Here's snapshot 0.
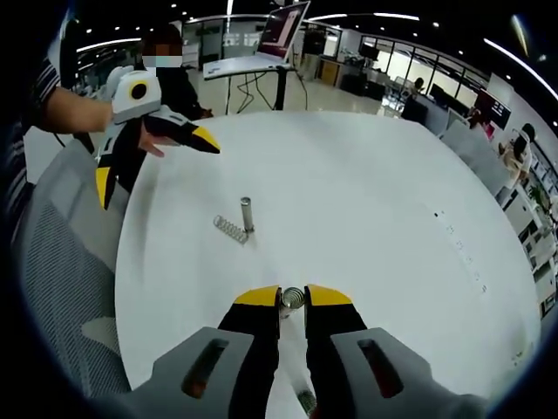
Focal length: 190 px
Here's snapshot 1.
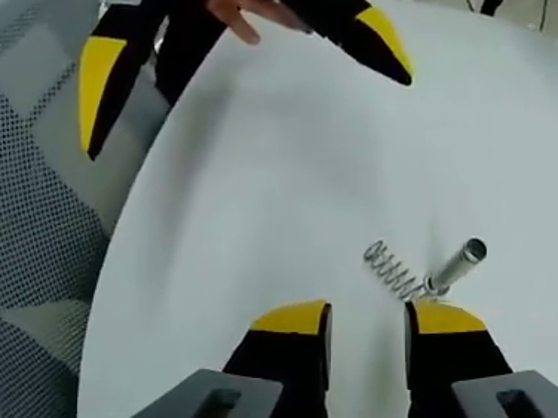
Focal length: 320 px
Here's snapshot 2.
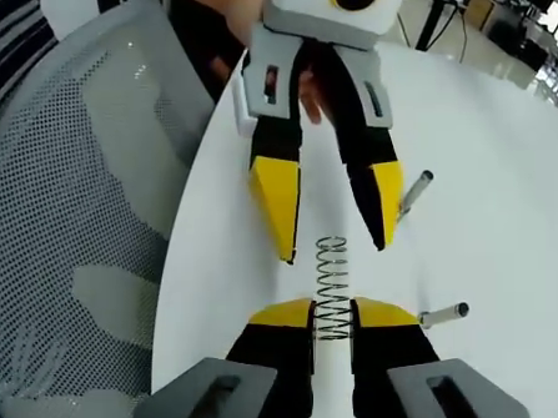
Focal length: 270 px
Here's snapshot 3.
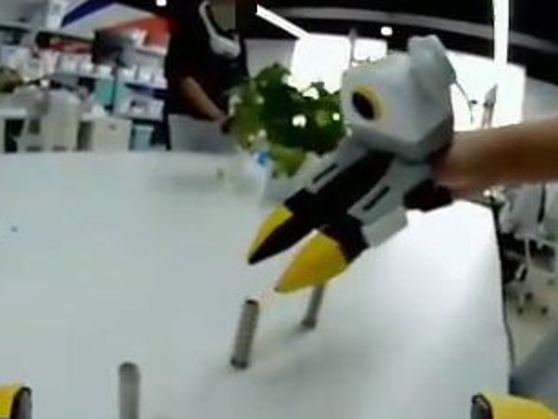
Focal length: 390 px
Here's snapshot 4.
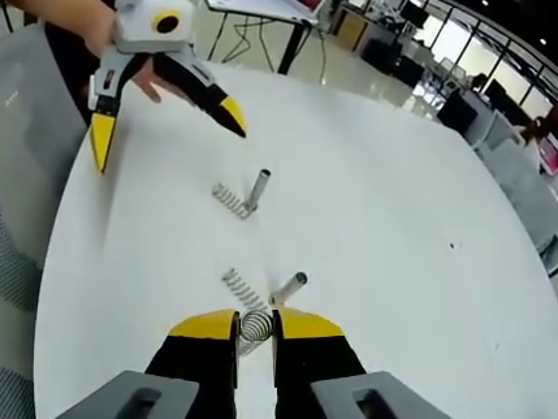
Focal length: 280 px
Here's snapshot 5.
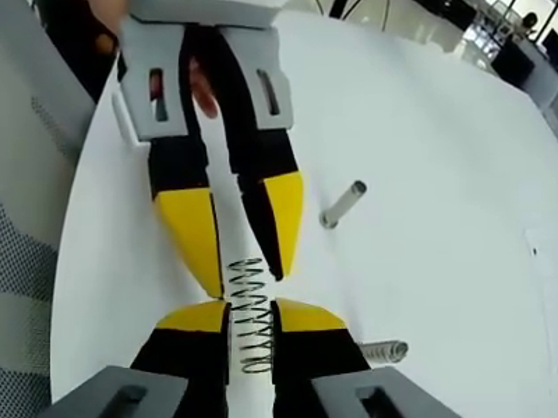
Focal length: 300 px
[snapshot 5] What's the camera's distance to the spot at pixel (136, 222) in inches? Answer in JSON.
{"estimate_in": 8.2}
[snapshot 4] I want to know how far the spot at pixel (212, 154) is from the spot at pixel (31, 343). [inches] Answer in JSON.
{"estimate_in": 12.9}
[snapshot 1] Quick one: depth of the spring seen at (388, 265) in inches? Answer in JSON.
{"estimate_in": 7.0}
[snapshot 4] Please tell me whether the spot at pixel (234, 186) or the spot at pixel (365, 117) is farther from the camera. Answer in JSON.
{"estimate": "spot at pixel (365, 117)"}
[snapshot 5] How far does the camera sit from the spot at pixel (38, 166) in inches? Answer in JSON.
{"estimate_in": 7.3}
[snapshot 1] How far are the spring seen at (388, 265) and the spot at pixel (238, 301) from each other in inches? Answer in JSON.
{"estimate_in": 3.6}
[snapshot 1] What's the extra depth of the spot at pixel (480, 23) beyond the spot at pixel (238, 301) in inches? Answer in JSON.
{"estimate_in": 5.9}
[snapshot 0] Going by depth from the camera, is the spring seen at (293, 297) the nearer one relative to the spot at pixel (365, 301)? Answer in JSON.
{"estimate": true}
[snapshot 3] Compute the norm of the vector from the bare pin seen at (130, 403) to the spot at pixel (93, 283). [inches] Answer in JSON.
{"estimate_in": 8.7}
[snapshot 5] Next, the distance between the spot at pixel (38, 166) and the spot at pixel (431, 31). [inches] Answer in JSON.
{"estimate_in": 172.4}
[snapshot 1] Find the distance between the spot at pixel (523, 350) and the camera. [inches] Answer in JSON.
{"estimate_in": 5.3}
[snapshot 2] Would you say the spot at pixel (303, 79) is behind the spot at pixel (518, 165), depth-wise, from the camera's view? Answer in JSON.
{"estimate": false}
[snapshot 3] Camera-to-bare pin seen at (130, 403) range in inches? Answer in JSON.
{"estimate_in": 6.8}
